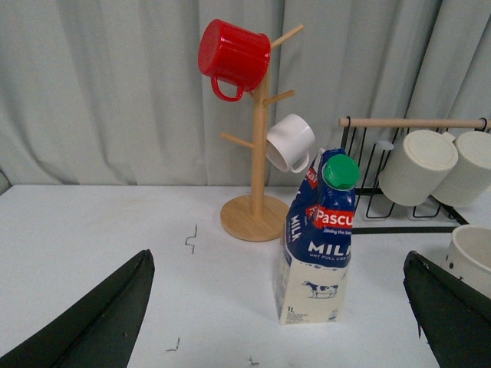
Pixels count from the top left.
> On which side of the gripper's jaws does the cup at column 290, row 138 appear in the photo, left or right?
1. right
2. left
1
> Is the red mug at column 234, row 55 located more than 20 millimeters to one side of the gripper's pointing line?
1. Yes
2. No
1
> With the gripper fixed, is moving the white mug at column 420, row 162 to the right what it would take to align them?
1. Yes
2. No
2
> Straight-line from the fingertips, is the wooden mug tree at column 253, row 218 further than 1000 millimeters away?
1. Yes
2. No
2
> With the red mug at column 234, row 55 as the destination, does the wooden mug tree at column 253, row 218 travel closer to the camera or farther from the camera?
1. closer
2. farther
1
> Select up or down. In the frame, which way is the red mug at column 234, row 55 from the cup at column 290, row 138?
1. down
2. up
2
